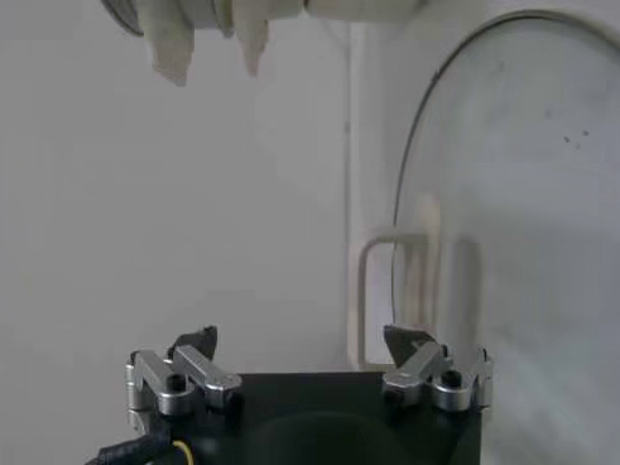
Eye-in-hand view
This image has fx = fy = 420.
From this vantage point, how far off is the surface at (590,19) in centimetres? No need to be exact. 16 cm, roughly.
Which of these two is further from the camera: the surface at (188,190), the surface at (534,250)? The surface at (188,190) is further away.
I want to know how far the surface at (207,134) is from the camera. Give it in centimetres. No need to be exact. The depth is 60 cm.
